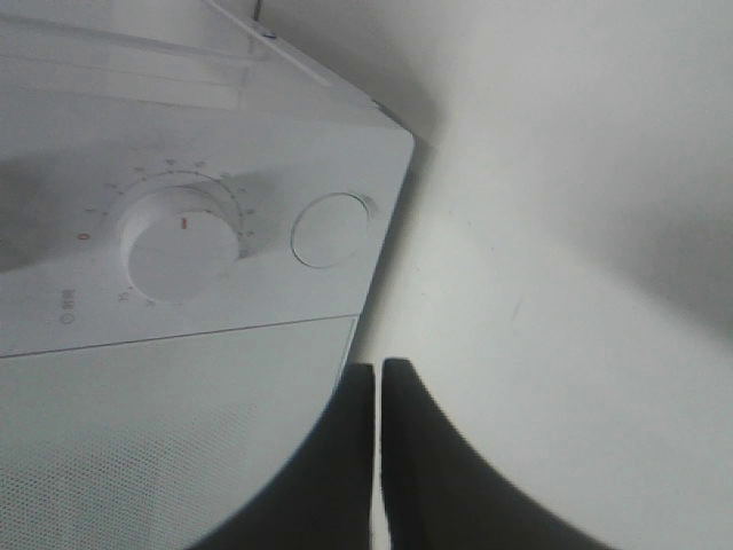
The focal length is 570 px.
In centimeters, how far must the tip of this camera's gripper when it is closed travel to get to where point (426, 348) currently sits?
13.5

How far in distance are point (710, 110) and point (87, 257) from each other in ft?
0.640

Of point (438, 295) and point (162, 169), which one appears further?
point (438, 295)

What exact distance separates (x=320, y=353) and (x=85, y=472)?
4.33 inches

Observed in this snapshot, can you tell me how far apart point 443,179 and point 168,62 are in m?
0.121

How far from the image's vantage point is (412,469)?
3.03 inches

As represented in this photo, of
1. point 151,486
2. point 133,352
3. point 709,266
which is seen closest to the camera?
point 709,266

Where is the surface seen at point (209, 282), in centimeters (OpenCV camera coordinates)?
(-5.6, 1.0, 20.3)

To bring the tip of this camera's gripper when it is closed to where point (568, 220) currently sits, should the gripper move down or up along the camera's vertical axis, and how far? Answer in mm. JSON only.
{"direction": "up", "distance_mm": 43}

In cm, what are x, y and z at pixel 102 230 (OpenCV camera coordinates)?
(-8.7, -0.8, 19.1)

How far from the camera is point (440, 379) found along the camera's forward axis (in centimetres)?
24.4

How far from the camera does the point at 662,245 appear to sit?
0.549ft

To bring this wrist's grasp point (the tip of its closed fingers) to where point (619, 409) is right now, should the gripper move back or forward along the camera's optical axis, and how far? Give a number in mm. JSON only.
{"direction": "forward", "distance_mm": 55}

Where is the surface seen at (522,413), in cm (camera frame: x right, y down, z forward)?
(5.6, 5.7, 20.6)

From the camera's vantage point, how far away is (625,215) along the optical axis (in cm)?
17.7

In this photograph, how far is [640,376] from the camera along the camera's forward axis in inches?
6.71

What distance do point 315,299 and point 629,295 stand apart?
0.424 feet

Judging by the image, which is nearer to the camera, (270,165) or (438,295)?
(270,165)

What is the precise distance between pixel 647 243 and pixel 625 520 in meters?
0.083

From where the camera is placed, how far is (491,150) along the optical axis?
227 millimetres

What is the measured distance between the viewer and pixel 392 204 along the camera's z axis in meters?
0.246

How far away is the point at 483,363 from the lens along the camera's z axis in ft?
0.733

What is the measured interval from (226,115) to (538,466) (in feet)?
0.528

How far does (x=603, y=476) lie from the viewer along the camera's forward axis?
179 millimetres

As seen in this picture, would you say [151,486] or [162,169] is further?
[151,486]

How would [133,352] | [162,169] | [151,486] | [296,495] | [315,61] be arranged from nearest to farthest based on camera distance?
[296,495]
[162,169]
[133,352]
[151,486]
[315,61]

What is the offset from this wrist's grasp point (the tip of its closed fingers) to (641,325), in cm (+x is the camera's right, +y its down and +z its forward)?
(8.1, -1.0, 5.1)
